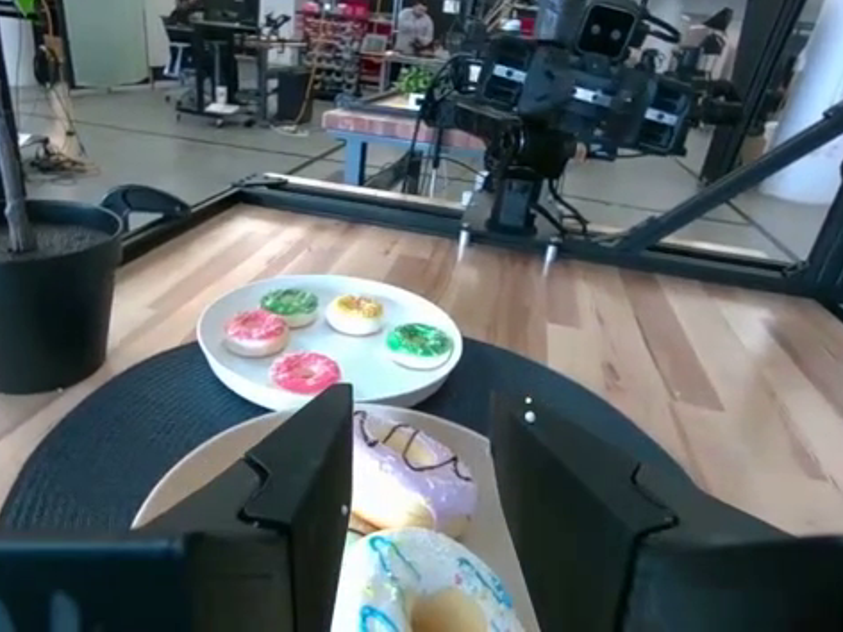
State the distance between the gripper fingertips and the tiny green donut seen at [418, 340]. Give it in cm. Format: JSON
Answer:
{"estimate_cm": 32.9}
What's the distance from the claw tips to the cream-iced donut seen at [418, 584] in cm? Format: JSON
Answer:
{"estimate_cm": 11.4}
